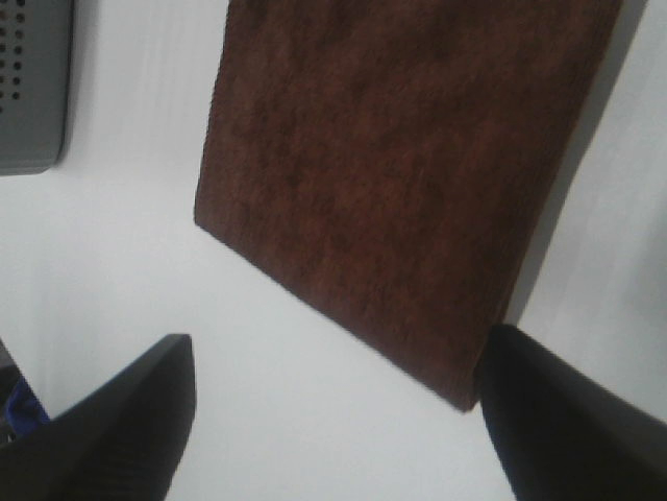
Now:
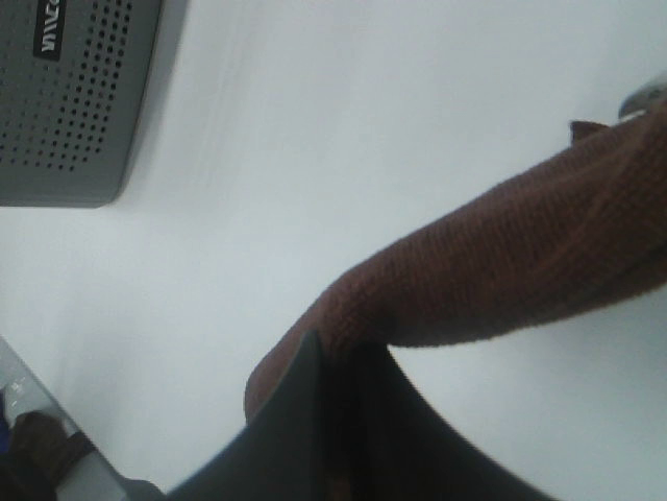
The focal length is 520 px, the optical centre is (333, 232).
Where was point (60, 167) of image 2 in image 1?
out of view
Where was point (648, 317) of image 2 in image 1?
out of view
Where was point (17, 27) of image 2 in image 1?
out of view
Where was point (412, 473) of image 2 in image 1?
on the gripper
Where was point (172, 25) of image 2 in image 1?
out of view
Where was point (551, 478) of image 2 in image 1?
out of view
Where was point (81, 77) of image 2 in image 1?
out of view
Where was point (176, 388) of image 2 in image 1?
hidden
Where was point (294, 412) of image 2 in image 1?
on the gripper
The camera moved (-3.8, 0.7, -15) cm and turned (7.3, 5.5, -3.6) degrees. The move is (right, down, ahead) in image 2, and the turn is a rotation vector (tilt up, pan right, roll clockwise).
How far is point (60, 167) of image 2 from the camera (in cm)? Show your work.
Same point in image 1: out of view, so can't triangulate
Depth by eye ≈ 46.2 cm
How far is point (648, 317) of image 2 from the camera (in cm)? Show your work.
Same point in image 1: out of view, so can't triangulate
Depth by eye ≈ 26.5 cm
